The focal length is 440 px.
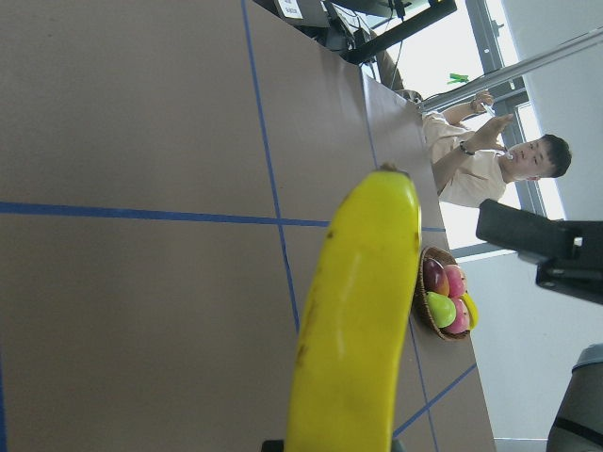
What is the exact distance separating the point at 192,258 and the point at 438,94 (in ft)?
3.502

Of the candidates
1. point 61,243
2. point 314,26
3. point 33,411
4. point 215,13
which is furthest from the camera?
point 314,26

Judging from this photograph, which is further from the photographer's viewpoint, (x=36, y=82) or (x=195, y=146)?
(x=195, y=146)

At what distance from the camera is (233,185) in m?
0.613

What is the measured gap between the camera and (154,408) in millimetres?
445

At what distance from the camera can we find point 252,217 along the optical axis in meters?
0.632

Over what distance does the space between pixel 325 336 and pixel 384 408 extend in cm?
2.7

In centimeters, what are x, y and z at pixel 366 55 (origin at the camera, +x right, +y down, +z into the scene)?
(17.7, -46.7, 118.2)

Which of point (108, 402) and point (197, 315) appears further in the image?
point (197, 315)

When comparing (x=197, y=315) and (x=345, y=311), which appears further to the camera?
(x=197, y=315)

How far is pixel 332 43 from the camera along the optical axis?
3.735ft

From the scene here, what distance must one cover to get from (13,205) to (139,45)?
0.262 metres

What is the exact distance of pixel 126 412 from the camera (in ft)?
1.380

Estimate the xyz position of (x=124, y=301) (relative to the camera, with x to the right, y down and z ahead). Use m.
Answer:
(-0.180, 0.075, 0.446)

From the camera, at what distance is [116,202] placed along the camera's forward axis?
0.463 metres

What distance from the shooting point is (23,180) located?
1.291 feet

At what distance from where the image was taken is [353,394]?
0.416 ft

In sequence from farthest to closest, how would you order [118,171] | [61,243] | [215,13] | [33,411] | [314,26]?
[314,26]
[215,13]
[118,171]
[61,243]
[33,411]

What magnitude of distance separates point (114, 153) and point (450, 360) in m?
0.951

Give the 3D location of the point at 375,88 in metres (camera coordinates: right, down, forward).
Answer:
(0.189, -0.358, 1.118)

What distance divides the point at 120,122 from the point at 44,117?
8.1cm

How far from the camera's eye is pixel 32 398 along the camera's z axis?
14.19 inches
